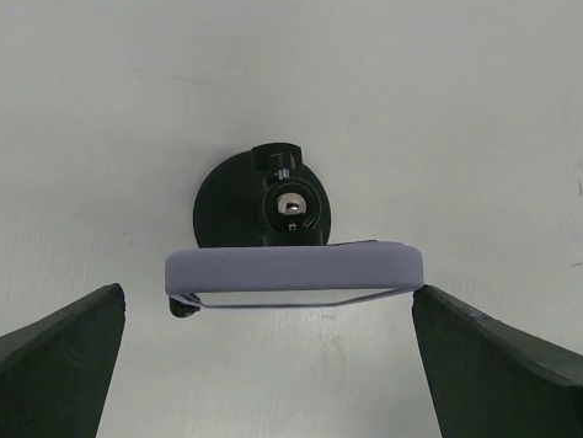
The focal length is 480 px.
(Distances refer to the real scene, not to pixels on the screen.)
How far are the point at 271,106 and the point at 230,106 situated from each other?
34mm

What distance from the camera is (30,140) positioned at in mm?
378

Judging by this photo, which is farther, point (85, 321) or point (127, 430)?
point (127, 430)

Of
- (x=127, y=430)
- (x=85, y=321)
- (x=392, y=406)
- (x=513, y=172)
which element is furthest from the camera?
(x=513, y=172)

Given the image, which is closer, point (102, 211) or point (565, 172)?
point (102, 211)

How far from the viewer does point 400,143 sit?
0.421 metres

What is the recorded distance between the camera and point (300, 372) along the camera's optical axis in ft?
1.302

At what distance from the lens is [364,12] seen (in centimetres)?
42.3

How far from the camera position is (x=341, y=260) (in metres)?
0.130

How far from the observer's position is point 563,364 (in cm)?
8.7

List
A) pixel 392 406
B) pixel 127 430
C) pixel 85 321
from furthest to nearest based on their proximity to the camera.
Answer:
pixel 392 406
pixel 127 430
pixel 85 321

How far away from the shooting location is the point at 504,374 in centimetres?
9.2

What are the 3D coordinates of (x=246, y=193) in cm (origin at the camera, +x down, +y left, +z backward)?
(-2.0, 3.7, -39.1)

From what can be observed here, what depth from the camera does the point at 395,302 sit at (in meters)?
0.411

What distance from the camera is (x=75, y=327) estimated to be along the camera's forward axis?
0.112 m

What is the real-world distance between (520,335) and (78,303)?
107 mm

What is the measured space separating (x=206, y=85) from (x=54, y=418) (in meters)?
0.338

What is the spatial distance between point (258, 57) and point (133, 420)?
1.033 ft

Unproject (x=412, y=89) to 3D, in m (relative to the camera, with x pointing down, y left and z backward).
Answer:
(-0.112, -0.104, -0.425)

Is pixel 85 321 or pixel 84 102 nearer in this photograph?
pixel 85 321

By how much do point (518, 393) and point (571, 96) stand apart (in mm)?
439

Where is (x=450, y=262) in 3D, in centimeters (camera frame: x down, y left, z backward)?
(3.8, -13.7, -42.0)

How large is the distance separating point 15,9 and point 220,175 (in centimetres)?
21.2
